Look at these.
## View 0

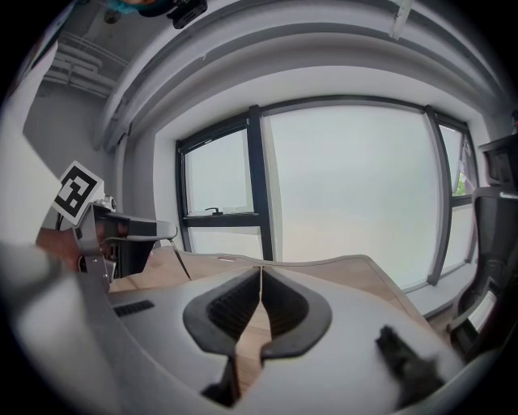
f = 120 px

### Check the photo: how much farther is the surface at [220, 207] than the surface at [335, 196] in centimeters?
Around 29.4cm

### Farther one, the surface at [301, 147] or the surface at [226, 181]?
The surface at [226, 181]

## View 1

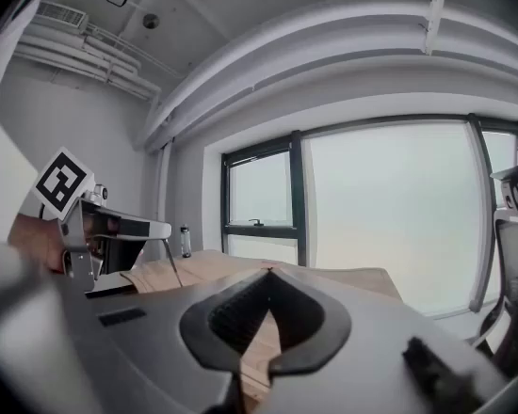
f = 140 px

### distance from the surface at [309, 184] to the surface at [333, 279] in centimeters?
Around 79.2cm

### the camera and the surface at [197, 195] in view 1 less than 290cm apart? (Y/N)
Y

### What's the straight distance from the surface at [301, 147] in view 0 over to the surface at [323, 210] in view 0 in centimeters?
Around 49.1cm

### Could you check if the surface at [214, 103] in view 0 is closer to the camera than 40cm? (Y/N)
N

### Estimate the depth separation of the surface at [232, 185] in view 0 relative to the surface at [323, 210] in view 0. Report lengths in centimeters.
Around 20.3cm

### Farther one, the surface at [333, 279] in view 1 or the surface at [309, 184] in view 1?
The surface at [309, 184] in view 1

